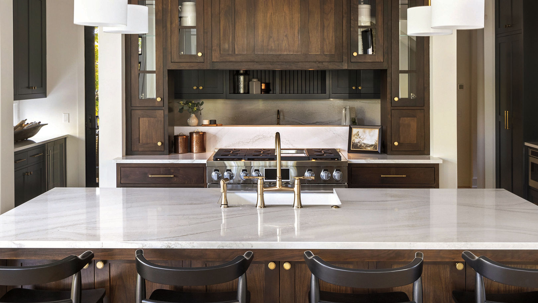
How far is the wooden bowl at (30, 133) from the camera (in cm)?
608.2
